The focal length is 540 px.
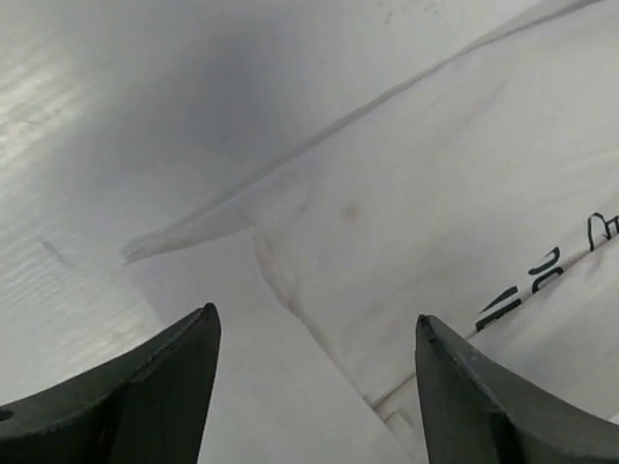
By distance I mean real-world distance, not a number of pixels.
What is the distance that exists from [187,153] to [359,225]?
0.266 ft

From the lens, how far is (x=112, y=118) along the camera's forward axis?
0.667 feet

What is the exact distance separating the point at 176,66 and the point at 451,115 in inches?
4.73

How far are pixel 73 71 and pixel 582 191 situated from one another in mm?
243

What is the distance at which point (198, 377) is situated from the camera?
12.8 cm

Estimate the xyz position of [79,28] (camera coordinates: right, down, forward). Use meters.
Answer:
(-0.079, -0.070, 0.193)

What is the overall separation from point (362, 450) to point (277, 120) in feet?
0.579

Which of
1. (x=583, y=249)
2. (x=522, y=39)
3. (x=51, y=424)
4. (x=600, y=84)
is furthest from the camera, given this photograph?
(x=583, y=249)

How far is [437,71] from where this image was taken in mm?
239

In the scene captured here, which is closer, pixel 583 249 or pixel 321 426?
pixel 321 426

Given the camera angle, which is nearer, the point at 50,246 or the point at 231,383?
the point at 50,246

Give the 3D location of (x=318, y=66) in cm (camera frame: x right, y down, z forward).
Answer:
(0.4, -6.7, 22.3)

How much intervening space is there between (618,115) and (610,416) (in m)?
0.201

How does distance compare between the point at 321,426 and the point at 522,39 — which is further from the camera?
the point at 321,426

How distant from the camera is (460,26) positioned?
239mm

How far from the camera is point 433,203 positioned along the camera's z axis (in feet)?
0.828

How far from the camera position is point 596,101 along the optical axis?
26.6 centimetres

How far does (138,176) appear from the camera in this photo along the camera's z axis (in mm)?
211

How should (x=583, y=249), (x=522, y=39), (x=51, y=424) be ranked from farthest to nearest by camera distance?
(x=583, y=249) > (x=522, y=39) > (x=51, y=424)

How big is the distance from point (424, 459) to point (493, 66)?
211mm

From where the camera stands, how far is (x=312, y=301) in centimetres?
24.8

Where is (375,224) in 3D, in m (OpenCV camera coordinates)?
(0.030, -0.003, 0.246)

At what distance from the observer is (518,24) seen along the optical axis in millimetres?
248
